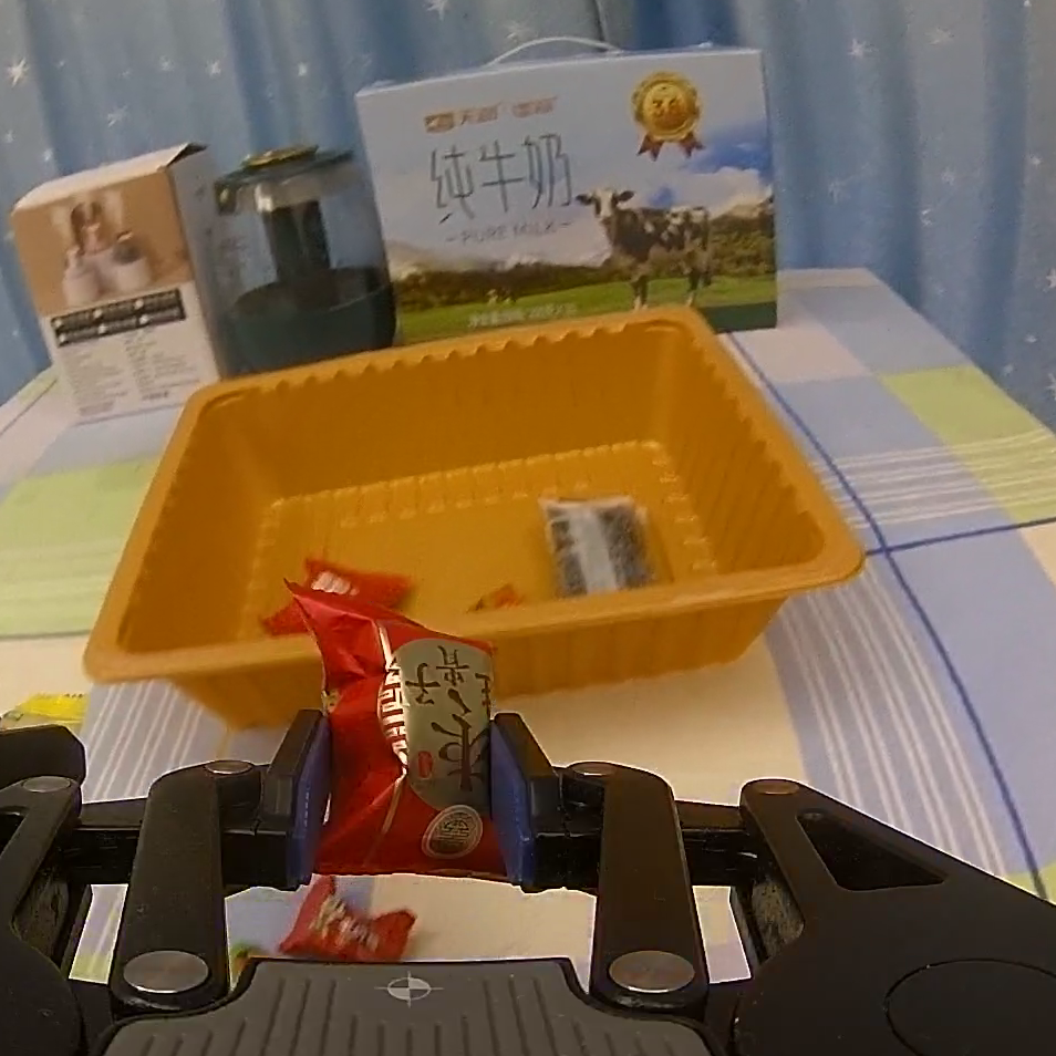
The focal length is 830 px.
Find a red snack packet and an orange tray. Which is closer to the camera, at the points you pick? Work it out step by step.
Red snack packet: pixel (406, 695), depth ~ 13.0 cm
Orange tray: pixel (418, 461), depth ~ 43.9 cm
Depths: 13.0 < 43.9
Answer: red snack packet
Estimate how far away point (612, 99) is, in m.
0.475
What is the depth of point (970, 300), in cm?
63.4
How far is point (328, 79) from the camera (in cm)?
76.2
